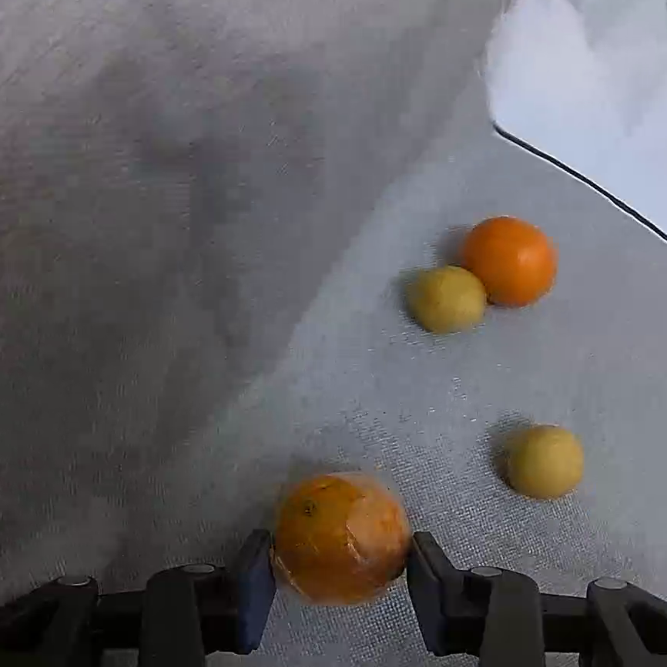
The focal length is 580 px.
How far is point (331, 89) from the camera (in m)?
0.122
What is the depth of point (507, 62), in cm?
27.6
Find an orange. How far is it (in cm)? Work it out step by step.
Pixel: (509, 254)
Edge pixels: (481, 222), (541, 297)
Span in pixels = √((541 - 481)² + (297 - 222)²) = 96 px
Physical span ≈ 3.8 cm
Distance = focal length × physical span / span in pixels = 580 × 3.8 / 96 = 23.0 cm
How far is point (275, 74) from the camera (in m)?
0.100
